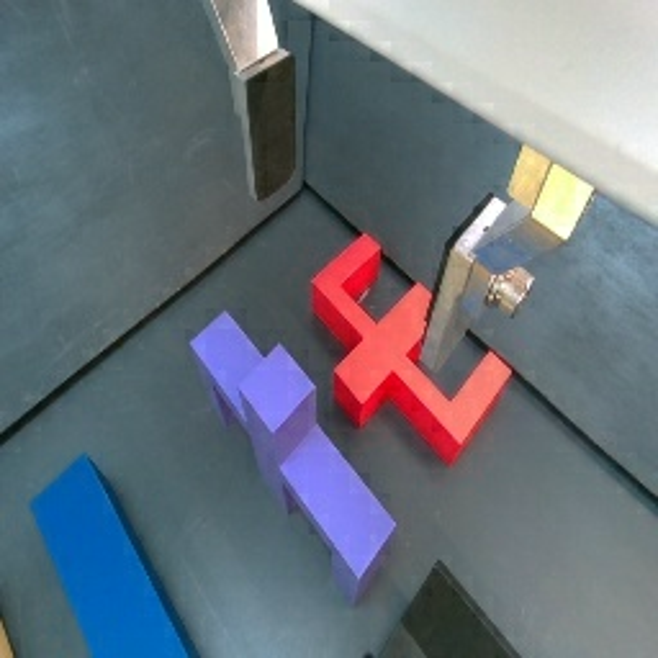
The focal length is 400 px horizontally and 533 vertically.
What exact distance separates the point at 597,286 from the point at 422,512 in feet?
0.589

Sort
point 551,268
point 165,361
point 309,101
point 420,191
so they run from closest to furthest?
point 551,268 < point 165,361 < point 420,191 < point 309,101

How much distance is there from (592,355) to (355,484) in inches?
8.01

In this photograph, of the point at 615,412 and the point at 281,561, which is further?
the point at 615,412

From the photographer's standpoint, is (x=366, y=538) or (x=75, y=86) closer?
(x=366, y=538)

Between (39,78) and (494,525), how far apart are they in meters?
0.418

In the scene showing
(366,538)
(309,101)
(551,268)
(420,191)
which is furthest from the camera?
(309,101)

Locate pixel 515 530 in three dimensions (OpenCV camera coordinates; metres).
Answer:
(0.135, 0.104, 0.278)

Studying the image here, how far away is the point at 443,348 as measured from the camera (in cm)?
13.5

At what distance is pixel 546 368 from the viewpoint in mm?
317

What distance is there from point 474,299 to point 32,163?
13.25 inches

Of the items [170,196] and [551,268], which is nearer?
[551,268]

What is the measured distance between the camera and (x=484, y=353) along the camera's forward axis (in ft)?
1.132

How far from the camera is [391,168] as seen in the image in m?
0.383

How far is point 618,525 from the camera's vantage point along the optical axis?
27.9 centimetres

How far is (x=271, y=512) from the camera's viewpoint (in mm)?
284

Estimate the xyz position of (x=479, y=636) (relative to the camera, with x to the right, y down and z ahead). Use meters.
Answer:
(0.087, 0.126, 0.221)

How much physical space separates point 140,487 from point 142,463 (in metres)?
0.013

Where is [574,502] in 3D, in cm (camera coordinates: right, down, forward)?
(18.2, 9.2, 28.7)

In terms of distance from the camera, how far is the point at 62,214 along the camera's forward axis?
0.316 meters

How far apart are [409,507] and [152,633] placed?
0.172 metres

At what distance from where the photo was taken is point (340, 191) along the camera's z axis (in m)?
0.419

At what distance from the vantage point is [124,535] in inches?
9.49
